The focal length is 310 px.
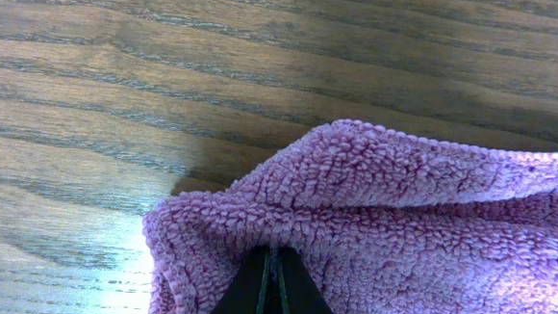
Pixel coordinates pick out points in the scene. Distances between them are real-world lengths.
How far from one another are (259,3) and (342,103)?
0.133ft

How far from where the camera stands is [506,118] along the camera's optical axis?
4.02 inches

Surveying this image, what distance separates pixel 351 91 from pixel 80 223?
0.313 feet

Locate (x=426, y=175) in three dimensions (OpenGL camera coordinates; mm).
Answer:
(42, -5, -89)

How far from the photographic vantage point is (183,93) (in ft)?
0.32

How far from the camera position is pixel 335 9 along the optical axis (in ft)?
0.32

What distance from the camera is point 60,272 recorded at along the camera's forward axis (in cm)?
9.7

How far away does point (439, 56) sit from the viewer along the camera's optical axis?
0.10m

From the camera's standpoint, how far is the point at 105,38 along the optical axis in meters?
0.09

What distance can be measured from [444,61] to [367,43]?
1.02 inches

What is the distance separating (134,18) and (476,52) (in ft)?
0.36

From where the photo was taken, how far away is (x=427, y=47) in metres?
0.10

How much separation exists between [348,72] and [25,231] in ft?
0.37

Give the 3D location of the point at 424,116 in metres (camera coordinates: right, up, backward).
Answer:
(0.047, 0.013, -0.101)

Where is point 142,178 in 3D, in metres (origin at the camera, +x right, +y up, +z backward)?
(-0.043, -0.007, -0.097)

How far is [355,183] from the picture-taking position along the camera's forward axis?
0.293 ft

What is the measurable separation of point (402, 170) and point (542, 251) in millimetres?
50

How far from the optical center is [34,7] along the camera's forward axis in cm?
9.3
